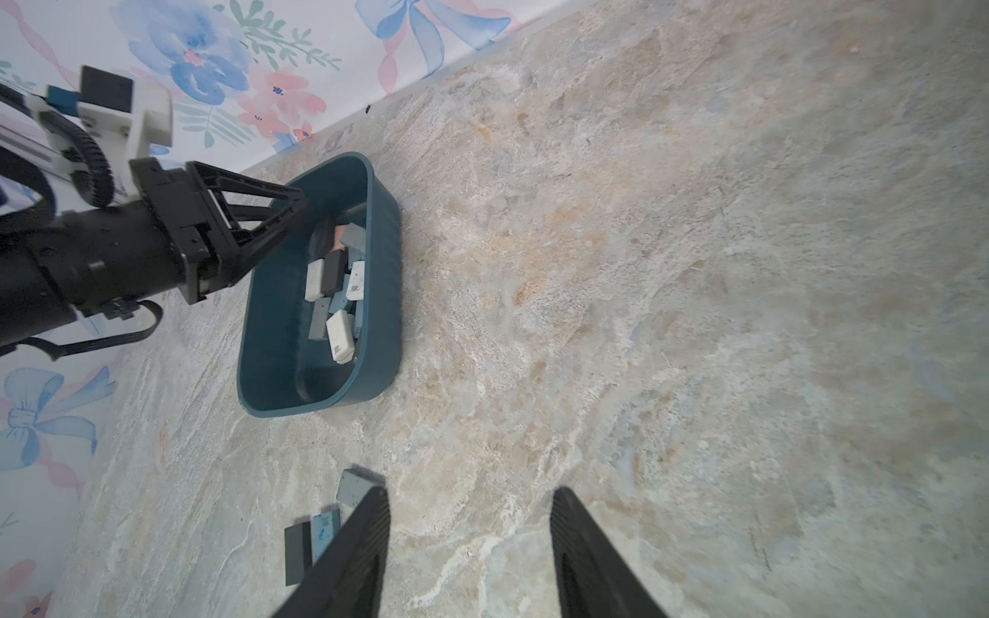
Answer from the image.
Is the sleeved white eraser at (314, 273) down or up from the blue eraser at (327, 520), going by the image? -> Up
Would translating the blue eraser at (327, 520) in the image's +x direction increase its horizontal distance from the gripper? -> No
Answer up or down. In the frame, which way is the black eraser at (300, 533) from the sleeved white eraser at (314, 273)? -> Down
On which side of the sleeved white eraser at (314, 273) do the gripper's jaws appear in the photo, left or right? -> Right
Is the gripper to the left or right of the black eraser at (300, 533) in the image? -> Right
